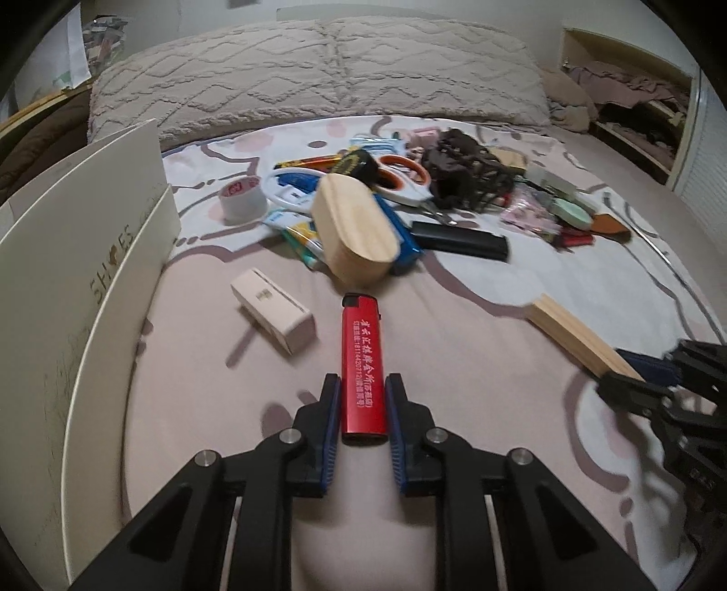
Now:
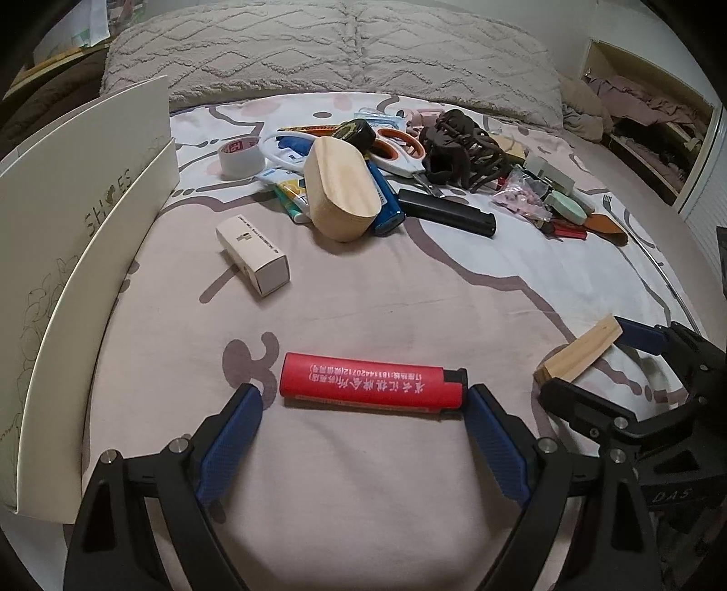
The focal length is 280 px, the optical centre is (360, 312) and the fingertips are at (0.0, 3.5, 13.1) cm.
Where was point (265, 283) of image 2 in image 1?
[293, 343]
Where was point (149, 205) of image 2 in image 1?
[154, 260]
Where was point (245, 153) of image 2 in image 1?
[246, 196]
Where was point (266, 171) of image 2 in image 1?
[273, 215]
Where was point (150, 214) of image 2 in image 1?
[156, 268]
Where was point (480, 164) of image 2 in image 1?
[484, 182]
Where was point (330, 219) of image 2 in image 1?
[349, 267]
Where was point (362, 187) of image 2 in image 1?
[378, 229]
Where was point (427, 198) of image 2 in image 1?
[440, 228]
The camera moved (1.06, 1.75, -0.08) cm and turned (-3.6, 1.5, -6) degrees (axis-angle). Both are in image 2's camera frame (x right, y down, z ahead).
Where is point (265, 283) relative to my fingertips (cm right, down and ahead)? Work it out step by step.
Match in image 1: (293, 343)
Lens distortion: small
Corrected for the turn = (293, 343) rotated by (3.6, -1.5, 6) degrees = (284, 318)
Shift in y = 318 − 283 = 35 px
Pixels from centre = 318 − 312 = 6 px
Depth = (focal length × move down − pixels from centre × move ahead) ÷ shift = (280 × 1.75 − 6 × (-0.08)) ÷ 35 = (490 − (-0.48)) ÷ 35 = 490.48 ÷ 35 = 14.0 cm
Right of the camera ≈ -5.0 cm
Down from the camera ≈ -1.5 cm
From the fingertips = (right, down, depth) − fingertips = (-5.0, -1.5, 14.0) − (0.0, 3.5, 13.1) = (-5.0, -5.0, 0.9) cm
Between the fingers? no
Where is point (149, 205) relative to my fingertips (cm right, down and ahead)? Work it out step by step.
Match in image 1: (154, 260)
Lens distortion: too large to triangulate
Estimated depth ≈ 16.5 cm
Right of the camera ≈ -16.9 cm
Down from the camera ≈ -8.6 cm
From the fingertips = (right, down, depth) − fingertips = (-16.9, -8.6, 16.5) − (0.0, 3.5, 13.1) = (-16.9, -12.1, 3.4) cm
Between the fingers? no
